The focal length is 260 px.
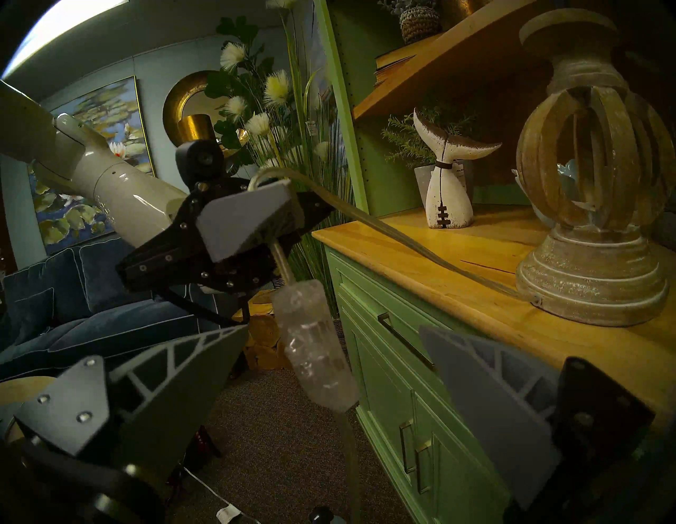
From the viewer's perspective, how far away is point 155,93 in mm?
1757

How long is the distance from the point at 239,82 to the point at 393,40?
4.105 feet

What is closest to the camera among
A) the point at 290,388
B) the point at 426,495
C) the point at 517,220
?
the point at 517,220

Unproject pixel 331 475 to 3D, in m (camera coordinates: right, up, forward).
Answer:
(-0.011, -0.751, 0.792)

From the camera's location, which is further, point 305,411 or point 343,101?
point 305,411

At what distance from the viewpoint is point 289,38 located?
845 millimetres

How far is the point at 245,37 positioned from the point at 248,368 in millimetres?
2164

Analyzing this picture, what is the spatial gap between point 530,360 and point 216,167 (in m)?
0.20

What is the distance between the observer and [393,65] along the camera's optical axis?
21.42 inches

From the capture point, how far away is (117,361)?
1.21 metres

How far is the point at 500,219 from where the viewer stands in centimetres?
46.2

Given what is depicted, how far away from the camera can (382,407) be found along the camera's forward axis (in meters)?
0.66

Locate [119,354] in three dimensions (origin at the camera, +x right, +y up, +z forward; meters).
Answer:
(-1.168, -0.524, 1.214)

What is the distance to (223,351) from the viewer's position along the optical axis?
3.42 inches

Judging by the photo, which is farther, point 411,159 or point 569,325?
point 411,159

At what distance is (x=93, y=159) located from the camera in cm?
29.5

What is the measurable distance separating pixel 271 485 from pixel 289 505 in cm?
10.7

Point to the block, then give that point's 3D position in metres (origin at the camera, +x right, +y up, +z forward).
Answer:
(315, 347), at (-0.008, -0.039, 0.111)
